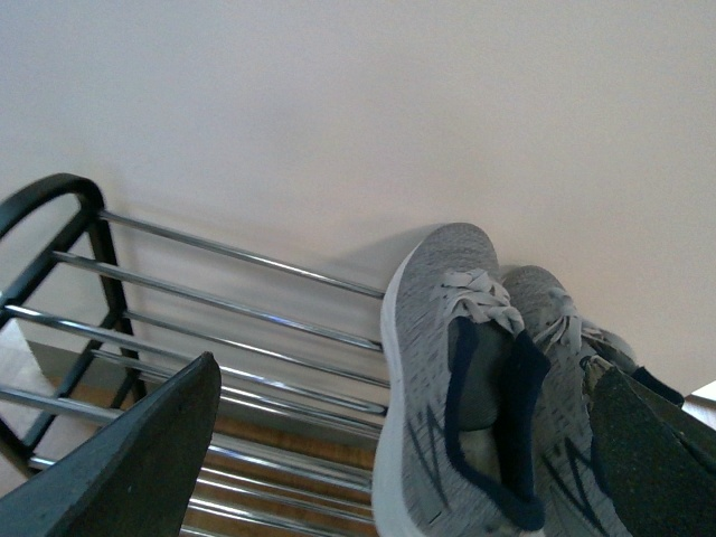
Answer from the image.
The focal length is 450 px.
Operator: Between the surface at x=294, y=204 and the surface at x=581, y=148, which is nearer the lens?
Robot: the surface at x=581, y=148
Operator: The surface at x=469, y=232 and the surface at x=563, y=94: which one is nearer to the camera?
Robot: the surface at x=563, y=94
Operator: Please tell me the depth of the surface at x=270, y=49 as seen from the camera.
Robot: 30.9 centimeters
